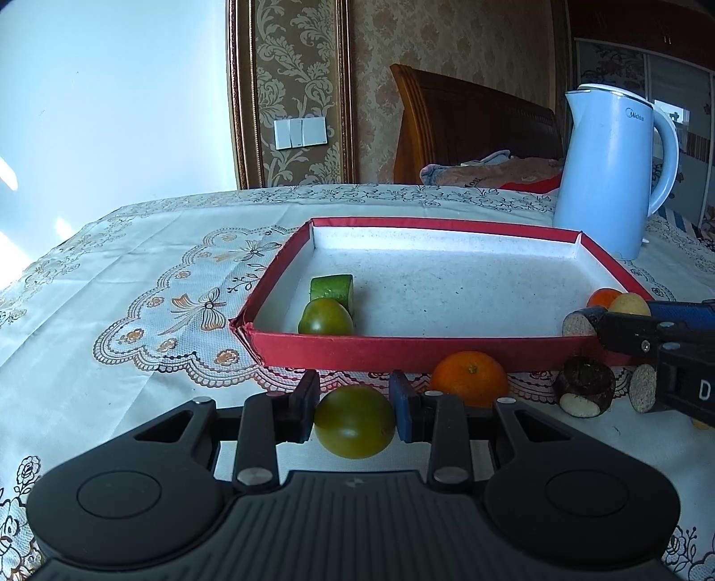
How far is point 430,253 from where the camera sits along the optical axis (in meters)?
0.339

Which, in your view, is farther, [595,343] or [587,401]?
[595,343]

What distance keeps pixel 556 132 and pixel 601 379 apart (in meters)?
2.751

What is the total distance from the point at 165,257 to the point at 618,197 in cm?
58.4

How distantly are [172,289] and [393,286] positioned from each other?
21.4 cm

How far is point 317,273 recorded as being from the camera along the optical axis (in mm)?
310

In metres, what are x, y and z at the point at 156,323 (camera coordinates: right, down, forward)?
(-0.168, 0.022, 0.249)

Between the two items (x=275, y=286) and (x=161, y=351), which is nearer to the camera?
(x=161, y=351)

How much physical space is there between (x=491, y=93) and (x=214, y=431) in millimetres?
1877

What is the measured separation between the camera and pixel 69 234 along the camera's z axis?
666 millimetres

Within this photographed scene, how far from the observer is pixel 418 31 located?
1052mm

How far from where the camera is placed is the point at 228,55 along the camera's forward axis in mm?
670

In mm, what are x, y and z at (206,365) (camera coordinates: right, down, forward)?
(-100, 47, 209)

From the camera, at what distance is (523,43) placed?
1.527 metres

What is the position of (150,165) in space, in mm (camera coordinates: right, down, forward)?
(-551, -358, 734)

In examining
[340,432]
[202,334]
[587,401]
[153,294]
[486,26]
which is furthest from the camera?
[486,26]

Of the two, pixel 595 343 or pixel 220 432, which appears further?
pixel 595 343

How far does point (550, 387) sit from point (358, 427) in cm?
13.6

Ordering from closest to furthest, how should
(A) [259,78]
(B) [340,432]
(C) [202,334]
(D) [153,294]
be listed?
1. (B) [340,432]
2. (C) [202,334]
3. (D) [153,294]
4. (A) [259,78]

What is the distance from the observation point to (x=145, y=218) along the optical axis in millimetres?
527

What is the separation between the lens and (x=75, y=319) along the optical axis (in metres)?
0.253

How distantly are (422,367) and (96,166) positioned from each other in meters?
0.941

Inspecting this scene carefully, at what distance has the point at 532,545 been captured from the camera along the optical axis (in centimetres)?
3.8
